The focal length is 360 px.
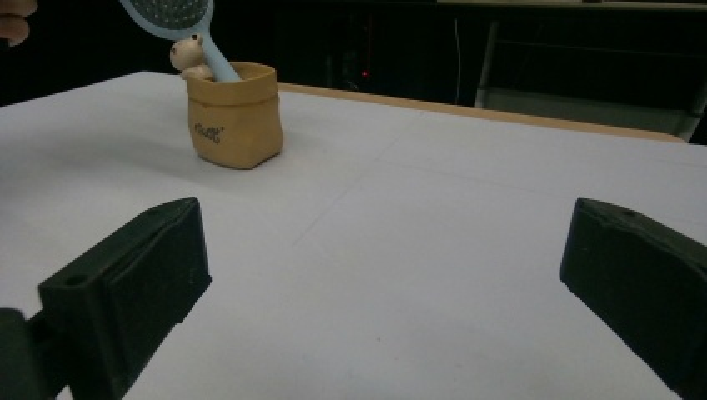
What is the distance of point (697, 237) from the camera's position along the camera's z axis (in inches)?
9.15

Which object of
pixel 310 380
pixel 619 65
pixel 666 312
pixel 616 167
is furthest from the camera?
pixel 619 65

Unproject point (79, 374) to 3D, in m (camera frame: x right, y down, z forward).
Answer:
(-0.043, 0.028, 0.056)

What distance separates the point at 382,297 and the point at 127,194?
0.218 metres

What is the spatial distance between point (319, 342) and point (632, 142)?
1.246 feet

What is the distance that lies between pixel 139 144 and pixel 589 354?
1.314ft

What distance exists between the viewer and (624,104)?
1.410 meters

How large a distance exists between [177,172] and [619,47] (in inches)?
65.04

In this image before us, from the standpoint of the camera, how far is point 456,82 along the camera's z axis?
1615mm

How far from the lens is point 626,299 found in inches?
2.82

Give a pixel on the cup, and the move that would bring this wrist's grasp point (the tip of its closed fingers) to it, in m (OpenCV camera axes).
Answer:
[234,115], offset (-0.100, -0.071, 0.175)

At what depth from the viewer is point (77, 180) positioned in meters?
0.299

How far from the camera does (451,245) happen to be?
0.738 feet

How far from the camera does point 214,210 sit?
25.9cm

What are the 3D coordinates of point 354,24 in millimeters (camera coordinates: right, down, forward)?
(27, -900, 1827)

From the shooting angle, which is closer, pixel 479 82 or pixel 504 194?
pixel 504 194

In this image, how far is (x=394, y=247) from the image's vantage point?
0.734 feet

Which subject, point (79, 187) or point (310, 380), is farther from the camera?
point (79, 187)
